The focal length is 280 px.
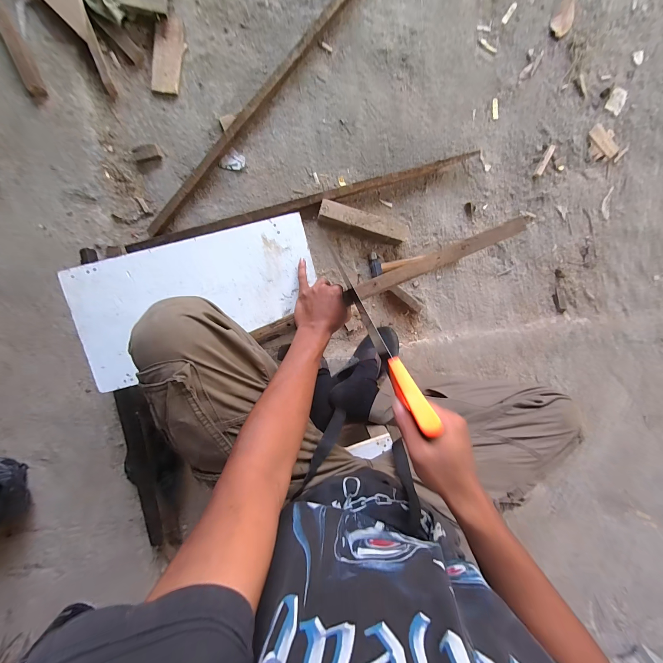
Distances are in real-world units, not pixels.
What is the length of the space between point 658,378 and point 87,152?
66.42 inches

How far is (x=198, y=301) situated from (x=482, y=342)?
0.762 meters

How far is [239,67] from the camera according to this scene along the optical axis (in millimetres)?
728

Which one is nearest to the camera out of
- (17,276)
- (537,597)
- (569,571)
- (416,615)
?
(416,615)

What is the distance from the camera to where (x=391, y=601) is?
202mm

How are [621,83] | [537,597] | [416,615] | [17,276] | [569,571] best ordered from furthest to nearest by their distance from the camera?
[569,571] > [621,83] > [17,276] > [537,597] > [416,615]

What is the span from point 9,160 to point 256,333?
0.789m

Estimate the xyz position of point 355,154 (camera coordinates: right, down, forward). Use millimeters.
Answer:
(66, -483, 770)

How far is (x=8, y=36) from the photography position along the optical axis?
0.646 meters

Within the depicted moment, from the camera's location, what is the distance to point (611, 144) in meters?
0.791

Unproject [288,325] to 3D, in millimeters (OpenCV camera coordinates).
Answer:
(-76, -11, 499)

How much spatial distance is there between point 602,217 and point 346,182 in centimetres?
73.8

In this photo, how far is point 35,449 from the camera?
2.340ft

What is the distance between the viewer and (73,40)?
2.162 ft

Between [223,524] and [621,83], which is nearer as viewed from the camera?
[223,524]

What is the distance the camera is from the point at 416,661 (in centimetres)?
16.1

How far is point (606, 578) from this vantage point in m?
0.887

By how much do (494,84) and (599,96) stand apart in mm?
297

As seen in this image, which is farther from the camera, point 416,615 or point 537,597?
point 537,597

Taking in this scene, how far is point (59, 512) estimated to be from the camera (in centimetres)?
74.5

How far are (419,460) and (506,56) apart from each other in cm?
106.8

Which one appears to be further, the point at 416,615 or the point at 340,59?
the point at 340,59

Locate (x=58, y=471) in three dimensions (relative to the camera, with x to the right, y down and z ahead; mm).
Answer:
(-706, 362, 731)
